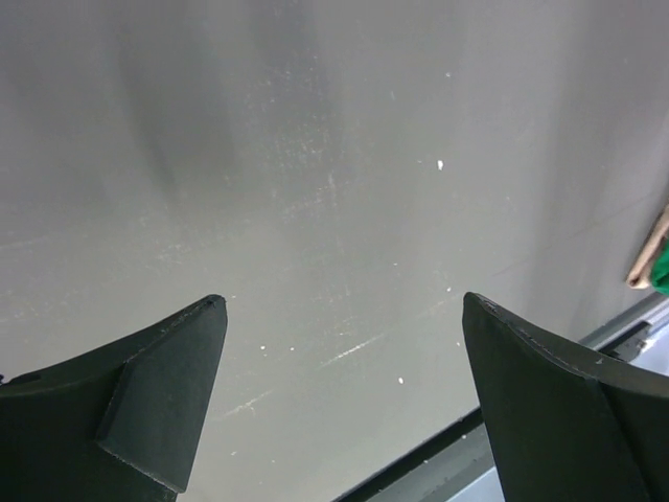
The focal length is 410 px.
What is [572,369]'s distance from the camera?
79mm

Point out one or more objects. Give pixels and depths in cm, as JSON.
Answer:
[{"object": "bare grey table", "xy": [314, 188], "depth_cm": 21.6}]

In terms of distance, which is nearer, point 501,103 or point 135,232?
point 135,232

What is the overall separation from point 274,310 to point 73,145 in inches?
5.16

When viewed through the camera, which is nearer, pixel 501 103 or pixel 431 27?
pixel 431 27

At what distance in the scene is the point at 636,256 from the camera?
1.489 ft

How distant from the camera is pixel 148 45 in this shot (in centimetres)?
15.2

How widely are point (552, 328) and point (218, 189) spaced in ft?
1.287

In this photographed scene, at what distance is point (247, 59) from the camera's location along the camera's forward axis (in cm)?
17.1

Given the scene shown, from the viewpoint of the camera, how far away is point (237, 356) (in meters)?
0.245

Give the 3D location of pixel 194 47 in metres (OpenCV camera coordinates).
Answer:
(-0.057, -0.081, 0.160)

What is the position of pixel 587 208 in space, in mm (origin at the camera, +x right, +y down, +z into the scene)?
(219, -38, 357)

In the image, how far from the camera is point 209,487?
29.1 centimetres

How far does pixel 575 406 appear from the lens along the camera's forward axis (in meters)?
0.075

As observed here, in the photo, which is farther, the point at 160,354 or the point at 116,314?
the point at 116,314

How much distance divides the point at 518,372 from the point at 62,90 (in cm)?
17.6

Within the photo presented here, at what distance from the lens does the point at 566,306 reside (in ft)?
1.399

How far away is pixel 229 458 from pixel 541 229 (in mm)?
300
